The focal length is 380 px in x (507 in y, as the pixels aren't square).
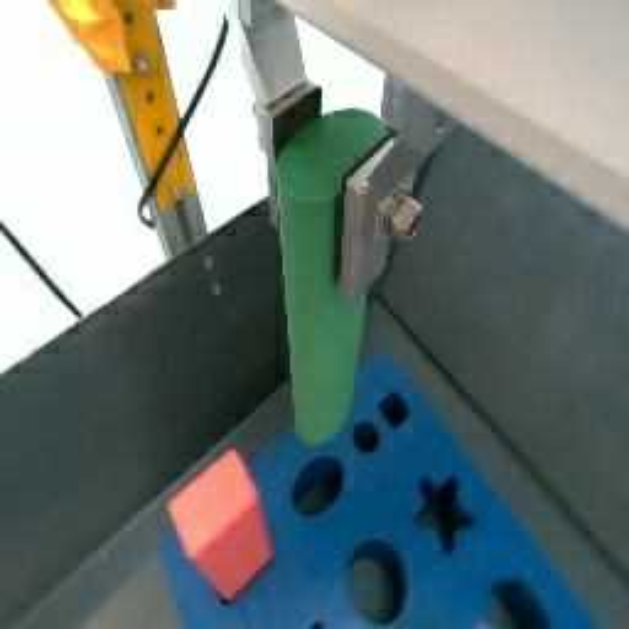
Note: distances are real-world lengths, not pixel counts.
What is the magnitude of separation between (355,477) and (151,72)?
10.66 inches

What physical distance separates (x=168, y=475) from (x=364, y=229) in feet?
0.988

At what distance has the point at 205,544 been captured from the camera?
19.1cm

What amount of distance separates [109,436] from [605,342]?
0.415 meters

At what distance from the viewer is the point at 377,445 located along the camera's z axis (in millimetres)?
331

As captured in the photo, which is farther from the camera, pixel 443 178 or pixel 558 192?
pixel 443 178

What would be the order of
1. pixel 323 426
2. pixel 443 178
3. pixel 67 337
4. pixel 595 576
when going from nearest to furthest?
pixel 323 426 → pixel 67 337 → pixel 595 576 → pixel 443 178

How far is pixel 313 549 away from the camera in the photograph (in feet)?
0.931

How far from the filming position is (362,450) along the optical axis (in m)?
0.358

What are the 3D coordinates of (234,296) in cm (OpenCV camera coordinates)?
(-6.2, -1.2, 32.9)

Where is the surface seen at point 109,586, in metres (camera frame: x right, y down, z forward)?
(-0.165, 0.170, 0.316)

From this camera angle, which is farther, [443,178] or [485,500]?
[443,178]

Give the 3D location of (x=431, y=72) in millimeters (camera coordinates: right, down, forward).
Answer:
(24, -36, 74)

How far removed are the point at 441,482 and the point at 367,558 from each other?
7.8cm

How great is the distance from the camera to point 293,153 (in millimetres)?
131

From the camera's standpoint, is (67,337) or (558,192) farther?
(558,192)

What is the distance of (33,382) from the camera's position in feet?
0.822

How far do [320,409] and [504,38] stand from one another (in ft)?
0.535

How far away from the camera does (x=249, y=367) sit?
0.366m

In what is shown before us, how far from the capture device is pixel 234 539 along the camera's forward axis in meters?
0.210

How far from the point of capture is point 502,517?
0.292 m

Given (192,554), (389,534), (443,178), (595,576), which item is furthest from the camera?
(443,178)

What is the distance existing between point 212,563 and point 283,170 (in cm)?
16.8
